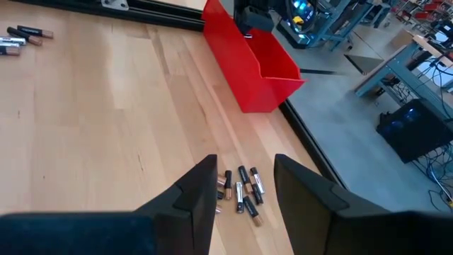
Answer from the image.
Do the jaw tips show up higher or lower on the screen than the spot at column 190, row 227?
higher

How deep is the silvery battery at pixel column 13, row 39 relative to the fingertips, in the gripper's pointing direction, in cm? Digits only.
25.5

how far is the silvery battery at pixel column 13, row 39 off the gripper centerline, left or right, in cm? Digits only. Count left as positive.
31.8

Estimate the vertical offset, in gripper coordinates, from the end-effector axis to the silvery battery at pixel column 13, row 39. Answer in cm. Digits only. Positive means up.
6.1

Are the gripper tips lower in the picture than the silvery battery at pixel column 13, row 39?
yes

